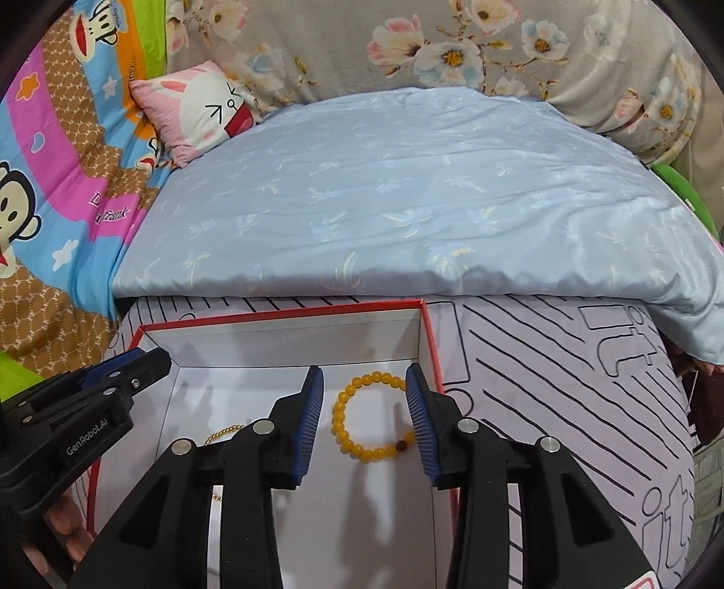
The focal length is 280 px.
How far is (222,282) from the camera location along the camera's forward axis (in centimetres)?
25.2

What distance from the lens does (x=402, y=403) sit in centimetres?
18.5

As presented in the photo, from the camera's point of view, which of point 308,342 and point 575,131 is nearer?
point 308,342

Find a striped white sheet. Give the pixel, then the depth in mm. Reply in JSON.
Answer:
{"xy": [566, 385], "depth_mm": 167}

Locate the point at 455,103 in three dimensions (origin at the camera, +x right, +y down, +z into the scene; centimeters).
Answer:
(26.1, -57.4, 61.5)

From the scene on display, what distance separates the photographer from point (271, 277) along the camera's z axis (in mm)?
241

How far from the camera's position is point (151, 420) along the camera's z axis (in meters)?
0.176

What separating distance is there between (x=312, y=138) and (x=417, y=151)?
247 mm

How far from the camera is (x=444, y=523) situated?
0.122 m

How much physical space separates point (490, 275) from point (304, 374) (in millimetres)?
170

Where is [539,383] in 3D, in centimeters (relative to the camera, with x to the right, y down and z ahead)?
(13.1, 5.9, 17.4)

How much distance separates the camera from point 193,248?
290 mm

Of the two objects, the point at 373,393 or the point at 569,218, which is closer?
the point at 373,393

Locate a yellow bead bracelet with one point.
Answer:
(371,419)

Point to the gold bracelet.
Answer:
[224, 433]

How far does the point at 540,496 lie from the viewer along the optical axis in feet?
0.159

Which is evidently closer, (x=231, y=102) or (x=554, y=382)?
(x=554, y=382)

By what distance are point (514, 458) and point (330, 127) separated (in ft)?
2.215

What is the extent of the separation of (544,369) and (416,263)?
0.443 ft

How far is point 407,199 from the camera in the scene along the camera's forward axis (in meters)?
0.292
